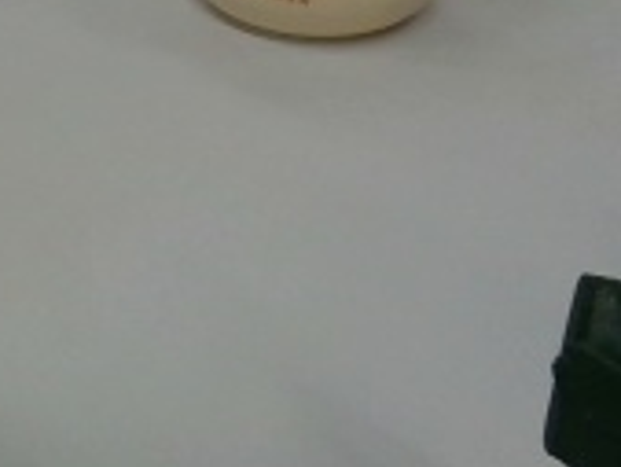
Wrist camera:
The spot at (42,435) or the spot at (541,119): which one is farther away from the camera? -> the spot at (541,119)
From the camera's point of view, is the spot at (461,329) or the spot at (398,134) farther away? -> the spot at (398,134)
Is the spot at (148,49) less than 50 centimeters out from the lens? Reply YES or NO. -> YES
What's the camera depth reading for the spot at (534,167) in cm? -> ~26.9 centimeters
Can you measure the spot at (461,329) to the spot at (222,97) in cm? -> ~11.9 centimeters
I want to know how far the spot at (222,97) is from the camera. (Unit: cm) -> ~27.9 centimeters
